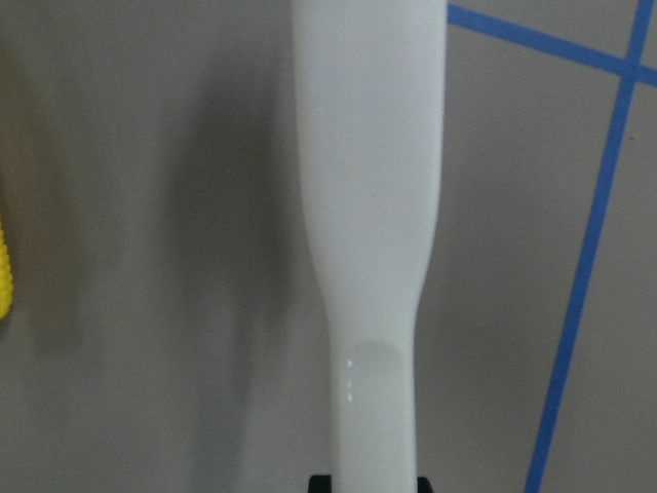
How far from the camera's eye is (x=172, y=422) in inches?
9.66

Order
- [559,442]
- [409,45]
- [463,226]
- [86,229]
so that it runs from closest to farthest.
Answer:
1. [409,45]
2. [86,229]
3. [463,226]
4. [559,442]

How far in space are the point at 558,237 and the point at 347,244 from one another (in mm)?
196

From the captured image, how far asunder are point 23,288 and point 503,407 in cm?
26.5

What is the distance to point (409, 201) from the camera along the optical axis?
12.7 centimetres

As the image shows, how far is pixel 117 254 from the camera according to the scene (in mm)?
234

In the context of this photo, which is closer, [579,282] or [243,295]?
[243,295]

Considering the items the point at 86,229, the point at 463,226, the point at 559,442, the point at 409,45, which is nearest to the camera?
the point at 409,45

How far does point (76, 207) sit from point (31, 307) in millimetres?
53

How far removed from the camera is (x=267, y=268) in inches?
9.72

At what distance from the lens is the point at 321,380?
25.7 cm

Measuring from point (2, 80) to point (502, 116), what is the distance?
25.1 centimetres

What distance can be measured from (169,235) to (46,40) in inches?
4.18

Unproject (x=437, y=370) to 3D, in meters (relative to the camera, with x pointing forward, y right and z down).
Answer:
(0.269, 0.061, 0.071)

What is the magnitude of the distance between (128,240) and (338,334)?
147 mm

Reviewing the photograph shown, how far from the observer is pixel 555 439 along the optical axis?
0.939 feet

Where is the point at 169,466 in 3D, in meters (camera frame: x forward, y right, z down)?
(0.247, -0.083, 0.116)

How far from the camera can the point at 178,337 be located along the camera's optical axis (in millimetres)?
242

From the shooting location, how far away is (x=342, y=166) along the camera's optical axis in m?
0.125

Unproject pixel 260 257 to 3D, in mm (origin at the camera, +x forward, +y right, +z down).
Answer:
(246, -36, 6)

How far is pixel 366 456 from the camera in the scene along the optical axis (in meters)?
0.131

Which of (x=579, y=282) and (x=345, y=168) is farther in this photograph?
(x=579, y=282)

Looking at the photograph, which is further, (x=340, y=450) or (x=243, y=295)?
(x=243, y=295)
